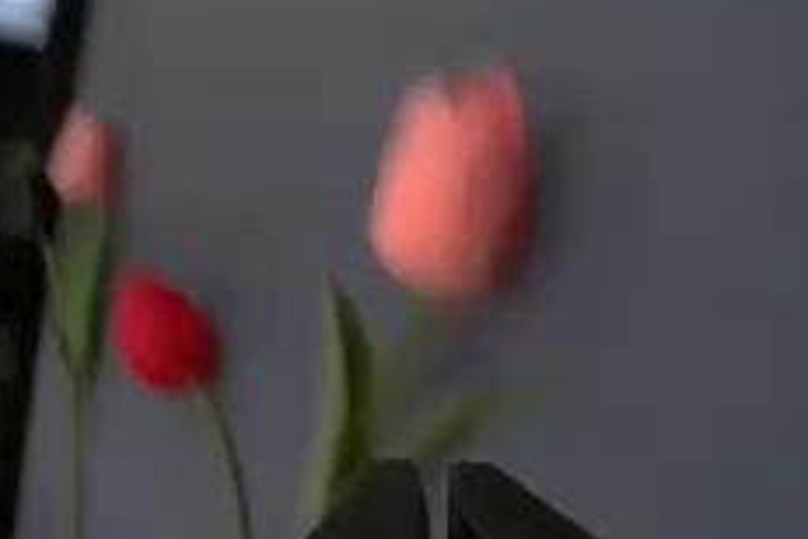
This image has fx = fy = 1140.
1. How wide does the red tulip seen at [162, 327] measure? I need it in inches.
About 1.5 in.
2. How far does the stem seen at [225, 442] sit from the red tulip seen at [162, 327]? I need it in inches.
1.9 in or so.
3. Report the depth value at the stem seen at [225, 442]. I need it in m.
It's 0.415 m away.
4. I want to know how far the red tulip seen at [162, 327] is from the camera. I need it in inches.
Around 16.6 in.
